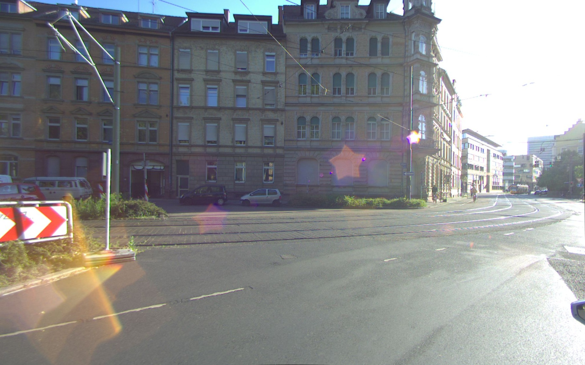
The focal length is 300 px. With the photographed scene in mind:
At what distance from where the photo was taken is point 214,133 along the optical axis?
29432mm

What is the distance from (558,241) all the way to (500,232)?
1.53 m

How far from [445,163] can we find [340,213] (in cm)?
3503

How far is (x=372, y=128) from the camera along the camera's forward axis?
29.8 m

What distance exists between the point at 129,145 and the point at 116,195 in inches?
717

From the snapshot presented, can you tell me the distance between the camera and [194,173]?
2936cm

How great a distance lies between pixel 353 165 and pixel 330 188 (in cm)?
314

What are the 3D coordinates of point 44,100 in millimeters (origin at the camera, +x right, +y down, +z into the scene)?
(-22669, -7356, 27219)

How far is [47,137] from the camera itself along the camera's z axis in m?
27.3

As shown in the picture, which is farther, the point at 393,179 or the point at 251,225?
the point at 393,179

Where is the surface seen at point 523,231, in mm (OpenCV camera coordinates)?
(7736, 1505, 10146)

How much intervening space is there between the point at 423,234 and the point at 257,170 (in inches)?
886

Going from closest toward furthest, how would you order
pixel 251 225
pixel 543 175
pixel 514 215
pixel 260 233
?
pixel 260 233 < pixel 251 225 < pixel 514 215 < pixel 543 175

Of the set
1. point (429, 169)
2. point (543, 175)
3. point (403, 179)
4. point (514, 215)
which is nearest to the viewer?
point (514, 215)

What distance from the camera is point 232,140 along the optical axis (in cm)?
2948

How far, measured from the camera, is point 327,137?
29.6 meters

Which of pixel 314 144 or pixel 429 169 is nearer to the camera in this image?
pixel 314 144

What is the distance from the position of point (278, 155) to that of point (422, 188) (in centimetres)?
1485

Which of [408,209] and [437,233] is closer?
[437,233]

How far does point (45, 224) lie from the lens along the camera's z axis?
5315 millimetres

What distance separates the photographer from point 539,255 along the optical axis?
21.4 ft

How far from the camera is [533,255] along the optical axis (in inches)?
257

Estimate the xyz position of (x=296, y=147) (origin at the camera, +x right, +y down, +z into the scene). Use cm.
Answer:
(12, -356, 2965)
